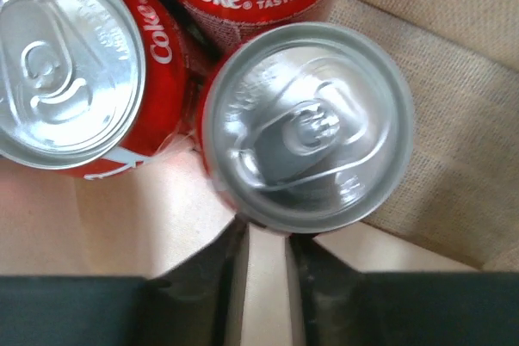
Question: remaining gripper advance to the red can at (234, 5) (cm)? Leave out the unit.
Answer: 0.7

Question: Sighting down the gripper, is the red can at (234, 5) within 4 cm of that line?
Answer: nope

